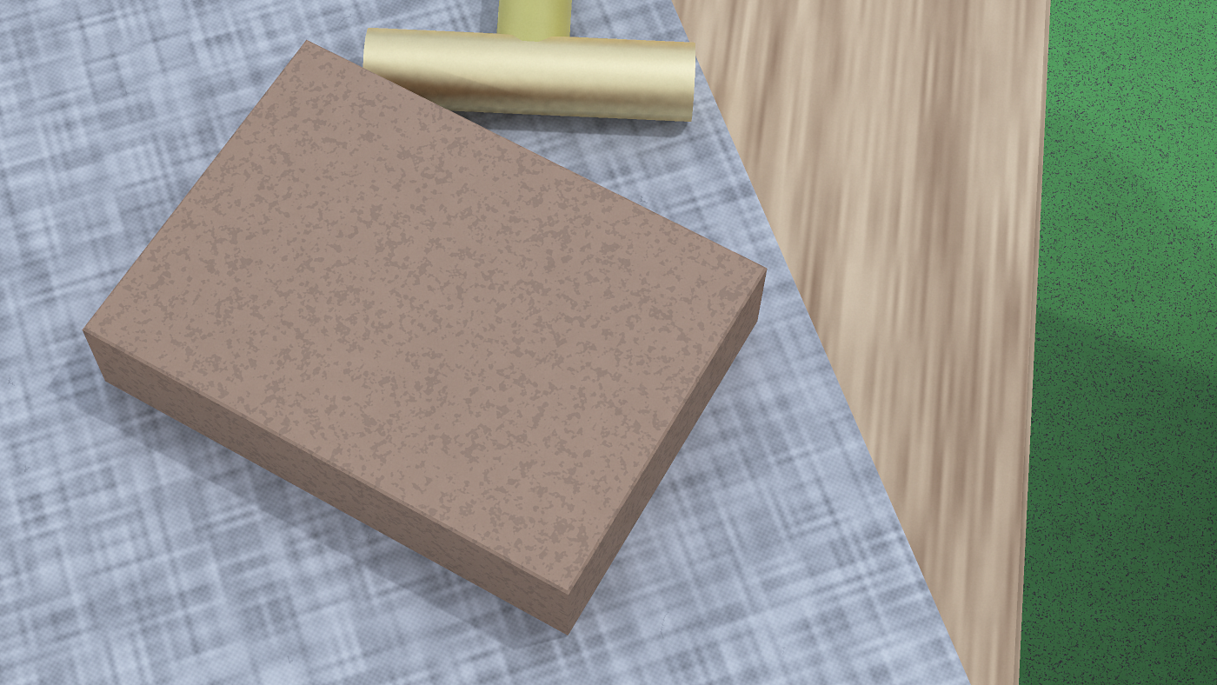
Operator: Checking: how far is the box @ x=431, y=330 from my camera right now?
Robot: About 625 mm.
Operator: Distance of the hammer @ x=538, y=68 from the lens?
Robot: About 684 mm.
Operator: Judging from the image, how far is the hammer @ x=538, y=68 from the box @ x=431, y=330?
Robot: About 109 mm.
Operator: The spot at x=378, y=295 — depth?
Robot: About 630 mm.
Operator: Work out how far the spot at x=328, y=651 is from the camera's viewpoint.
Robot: About 618 mm.
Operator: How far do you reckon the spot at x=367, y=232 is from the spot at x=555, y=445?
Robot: About 93 mm.
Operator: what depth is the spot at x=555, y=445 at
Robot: About 609 mm.
